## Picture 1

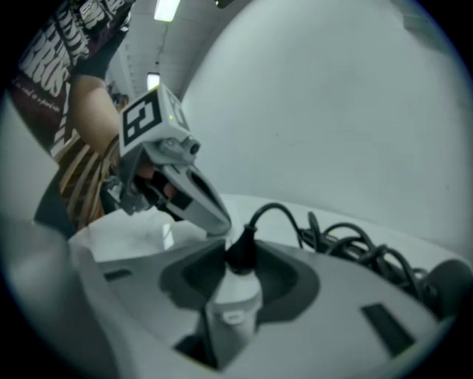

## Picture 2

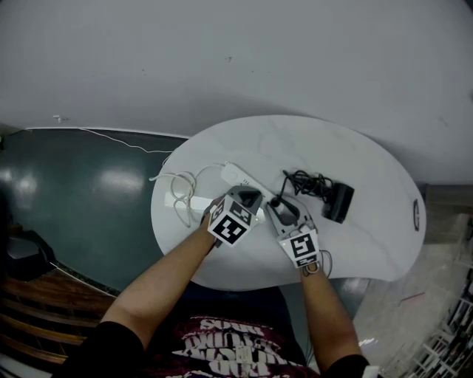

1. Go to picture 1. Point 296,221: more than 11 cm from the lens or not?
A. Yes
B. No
A
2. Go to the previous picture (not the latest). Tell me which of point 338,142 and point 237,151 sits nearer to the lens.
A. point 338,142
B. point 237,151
A
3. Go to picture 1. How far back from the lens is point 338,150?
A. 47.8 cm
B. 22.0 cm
B
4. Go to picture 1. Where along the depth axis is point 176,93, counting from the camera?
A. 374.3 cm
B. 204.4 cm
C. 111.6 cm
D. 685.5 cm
B
